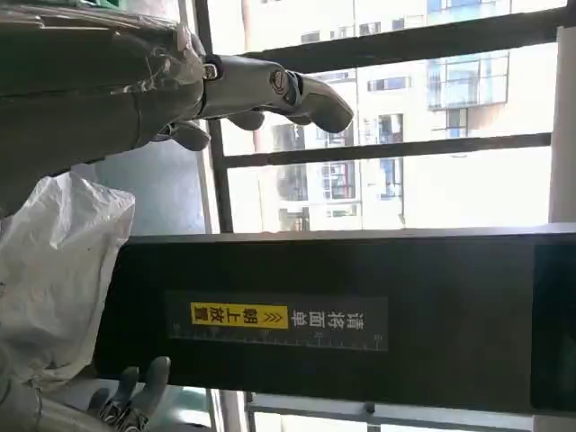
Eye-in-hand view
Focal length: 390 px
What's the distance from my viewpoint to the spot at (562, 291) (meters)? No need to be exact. Its depth is about 0.26 meters.
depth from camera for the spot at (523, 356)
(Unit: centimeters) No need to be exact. 27 centimeters, roughly.
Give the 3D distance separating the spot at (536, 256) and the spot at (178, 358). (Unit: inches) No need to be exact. They're about 12 inches apart.
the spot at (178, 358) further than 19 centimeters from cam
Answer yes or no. yes
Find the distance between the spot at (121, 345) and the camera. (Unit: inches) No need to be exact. The camera is 14 inches from the spot at (121, 345).
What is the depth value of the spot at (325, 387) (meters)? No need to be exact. Estimated at 0.31 meters.
